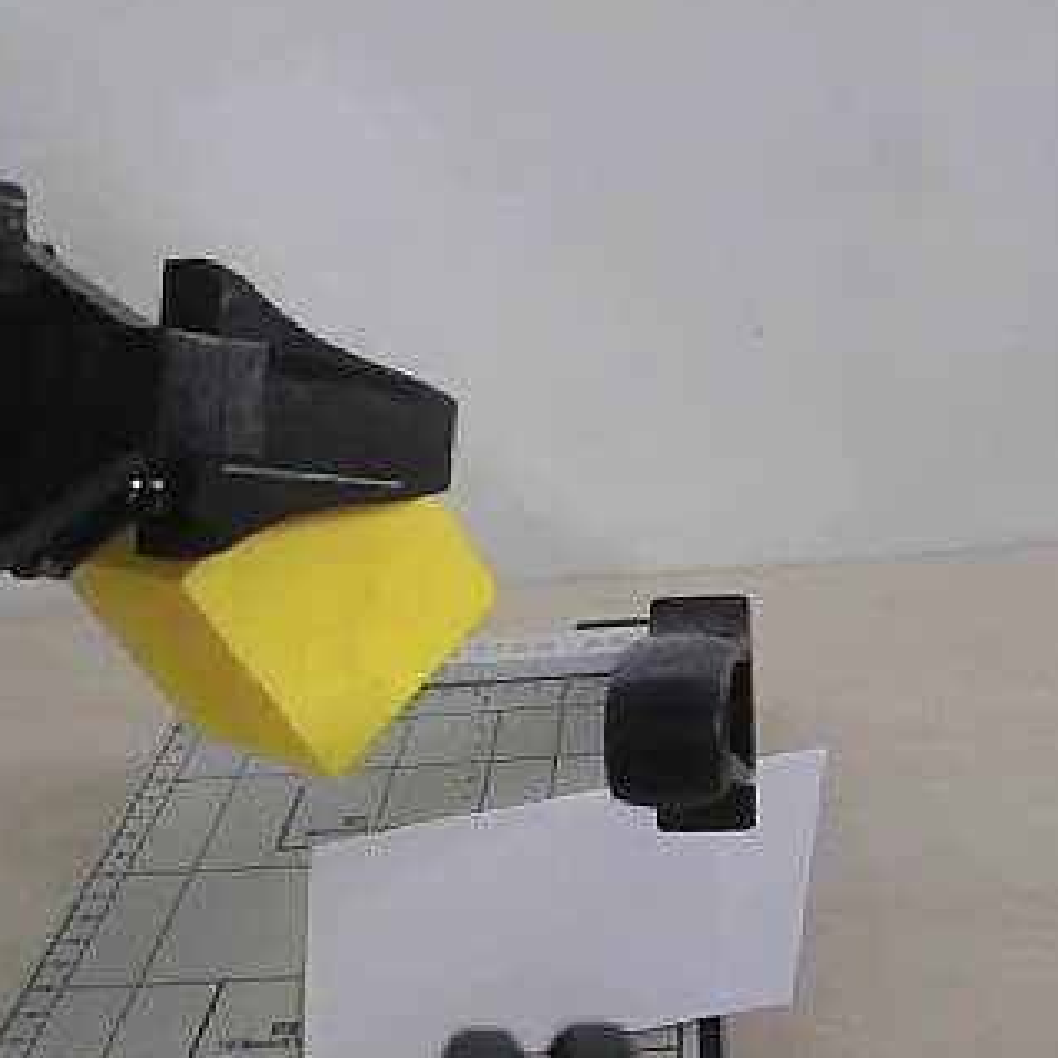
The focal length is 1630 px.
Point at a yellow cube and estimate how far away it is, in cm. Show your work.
Position in the image: (290, 641)
Opposite edges: (142, 666), (471, 625)
Size in the image = √((471 − 142)² + (666 − 625)²) = 332 px
Real size ≈ 6.8 cm
Depth = focal length × real size ÷ size in the image = 1630 × 6.8 ÷ 332 = 33.4 cm
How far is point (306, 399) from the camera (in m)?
0.303
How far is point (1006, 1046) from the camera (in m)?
0.419
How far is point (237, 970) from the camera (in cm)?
42.5
